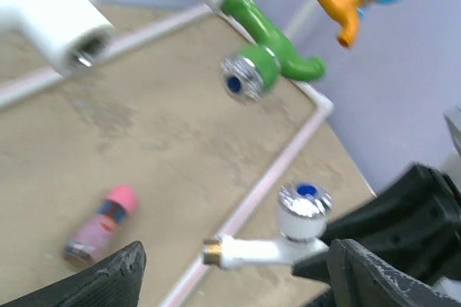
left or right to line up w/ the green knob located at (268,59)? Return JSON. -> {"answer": "right"}
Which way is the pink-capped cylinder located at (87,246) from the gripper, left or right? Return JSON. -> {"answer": "left"}
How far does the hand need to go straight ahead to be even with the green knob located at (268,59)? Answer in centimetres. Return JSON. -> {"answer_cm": 17.2}
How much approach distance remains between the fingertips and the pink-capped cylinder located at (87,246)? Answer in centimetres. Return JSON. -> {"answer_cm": 17.9}
